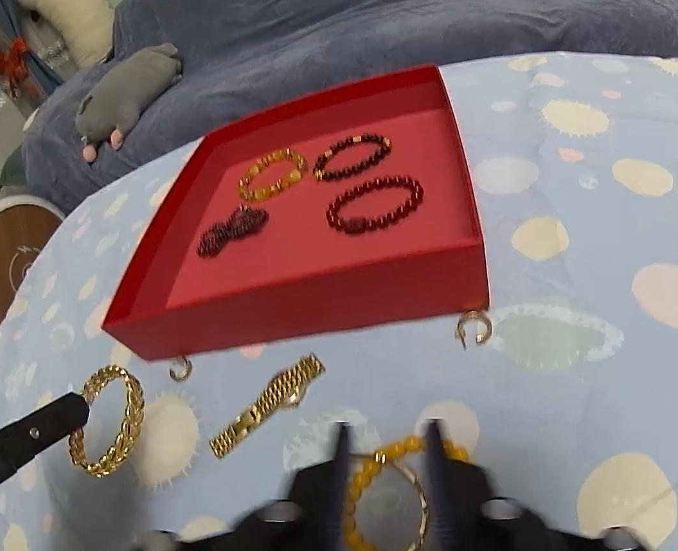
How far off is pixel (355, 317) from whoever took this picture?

20.8 centimeters.

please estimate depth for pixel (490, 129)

30.4 centimeters.

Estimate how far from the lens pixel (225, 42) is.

118.8 centimeters.

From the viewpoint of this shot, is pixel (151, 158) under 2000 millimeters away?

Yes.

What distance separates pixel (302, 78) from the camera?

84.4 centimeters.

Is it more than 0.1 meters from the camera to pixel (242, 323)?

Yes.

